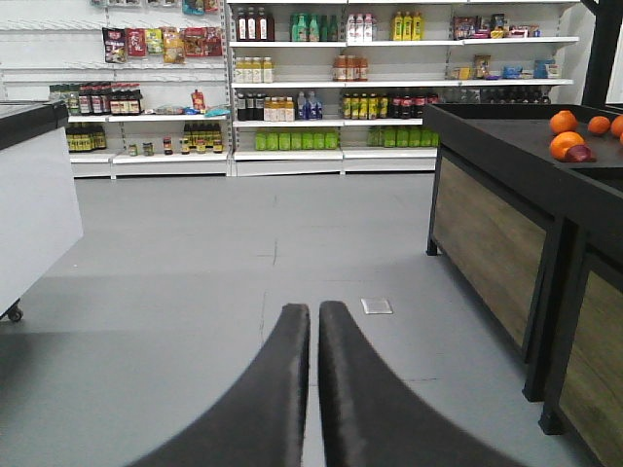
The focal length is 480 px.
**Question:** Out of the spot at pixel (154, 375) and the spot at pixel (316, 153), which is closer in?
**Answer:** the spot at pixel (154, 375)

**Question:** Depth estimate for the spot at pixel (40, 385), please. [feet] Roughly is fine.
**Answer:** roughly 5 ft

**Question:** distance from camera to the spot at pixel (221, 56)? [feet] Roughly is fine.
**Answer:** roughly 13 ft

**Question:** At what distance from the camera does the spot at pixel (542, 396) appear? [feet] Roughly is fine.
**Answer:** roughly 5 ft

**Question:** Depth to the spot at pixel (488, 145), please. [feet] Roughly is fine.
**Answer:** roughly 5 ft

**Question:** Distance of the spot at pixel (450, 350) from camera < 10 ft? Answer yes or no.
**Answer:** yes

